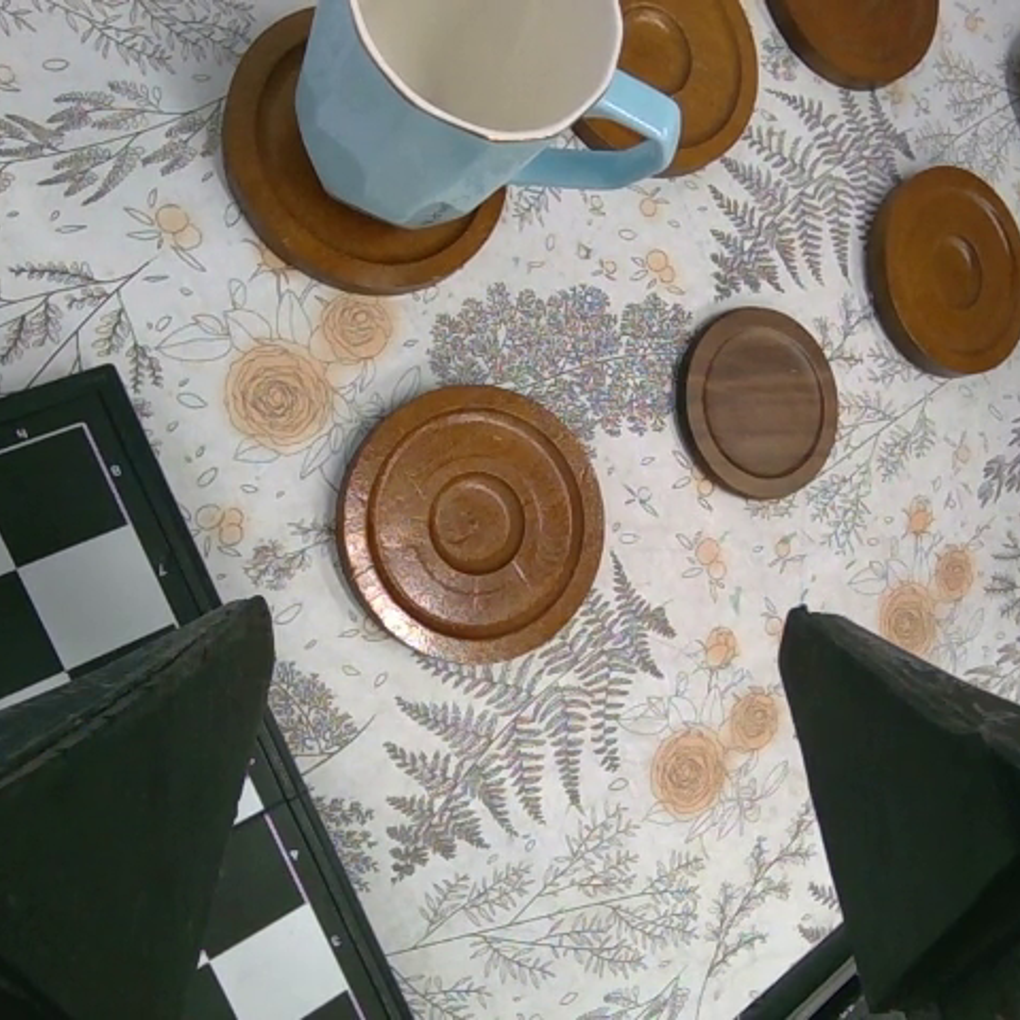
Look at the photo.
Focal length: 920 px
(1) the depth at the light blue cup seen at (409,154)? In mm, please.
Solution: 267
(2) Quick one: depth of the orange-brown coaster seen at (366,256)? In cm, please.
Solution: 34.4
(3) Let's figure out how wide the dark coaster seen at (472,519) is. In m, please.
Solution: 0.108
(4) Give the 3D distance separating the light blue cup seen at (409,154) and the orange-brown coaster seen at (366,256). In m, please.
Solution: 0.083
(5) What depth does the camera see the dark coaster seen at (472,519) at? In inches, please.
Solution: 14.3
